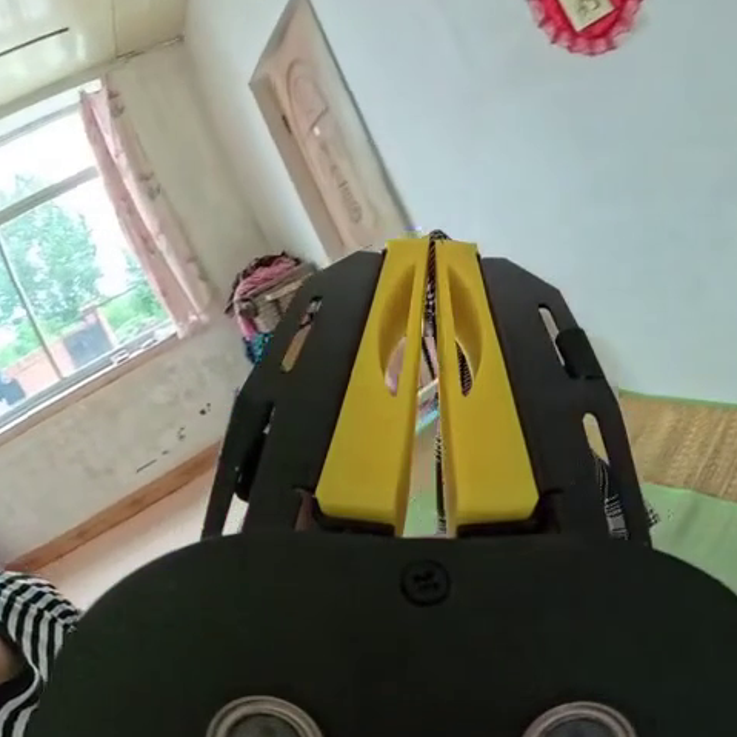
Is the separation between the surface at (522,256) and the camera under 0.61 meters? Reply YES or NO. NO
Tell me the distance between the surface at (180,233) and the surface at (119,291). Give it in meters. Around 0.622 meters.
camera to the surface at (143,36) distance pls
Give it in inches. The camera is 85.4 inches from the surface at (143,36).
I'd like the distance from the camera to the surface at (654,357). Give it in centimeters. I'd say 97.5 centimeters.
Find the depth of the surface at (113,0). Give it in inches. 65.1 inches from the camera.
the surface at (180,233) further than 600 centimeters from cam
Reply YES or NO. NO
